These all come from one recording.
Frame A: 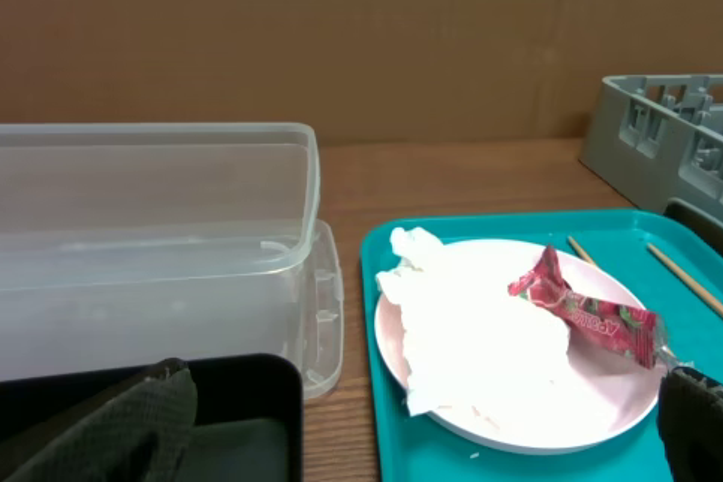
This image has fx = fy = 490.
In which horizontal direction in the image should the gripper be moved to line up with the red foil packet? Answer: Right.
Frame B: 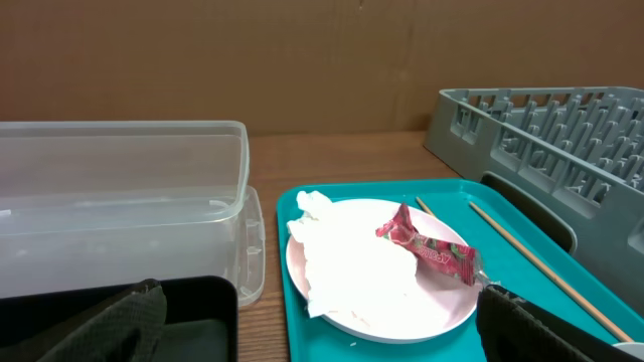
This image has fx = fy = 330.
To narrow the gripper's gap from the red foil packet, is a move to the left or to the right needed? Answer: Right.
